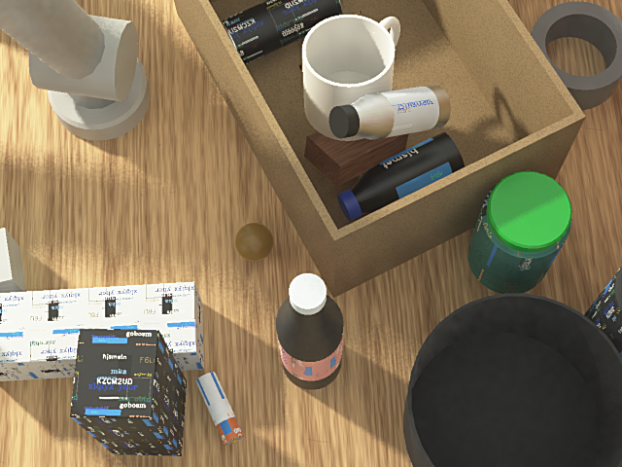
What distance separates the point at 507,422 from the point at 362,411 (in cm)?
14.2

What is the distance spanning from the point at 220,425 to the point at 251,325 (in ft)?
0.36

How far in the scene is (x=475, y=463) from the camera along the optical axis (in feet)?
3.46

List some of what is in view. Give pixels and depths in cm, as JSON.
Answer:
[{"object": "can", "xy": [276, 24], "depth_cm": 117.3}, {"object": "mug", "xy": [346, 62], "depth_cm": 112.6}]

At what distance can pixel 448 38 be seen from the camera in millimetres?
1214

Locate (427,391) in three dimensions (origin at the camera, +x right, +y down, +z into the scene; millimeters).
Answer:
(115, 156, 1080)

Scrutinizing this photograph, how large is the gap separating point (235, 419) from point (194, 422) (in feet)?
0.14

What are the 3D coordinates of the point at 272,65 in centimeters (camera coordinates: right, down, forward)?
(-4.3, -18.6, 121.1)

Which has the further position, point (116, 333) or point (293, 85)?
point (293, 85)

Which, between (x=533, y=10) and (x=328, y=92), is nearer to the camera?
(x=328, y=92)

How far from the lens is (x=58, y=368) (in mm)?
1057

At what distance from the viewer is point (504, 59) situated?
3.586ft

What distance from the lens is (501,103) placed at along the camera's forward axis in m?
1.16

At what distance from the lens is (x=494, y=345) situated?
1.09 meters

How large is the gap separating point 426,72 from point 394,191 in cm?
17.3

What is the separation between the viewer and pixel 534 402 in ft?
3.52

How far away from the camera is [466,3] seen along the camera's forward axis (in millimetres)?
1118

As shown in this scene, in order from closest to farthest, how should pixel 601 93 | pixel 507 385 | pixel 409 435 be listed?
1. pixel 409 435
2. pixel 507 385
3. pixel 601 93
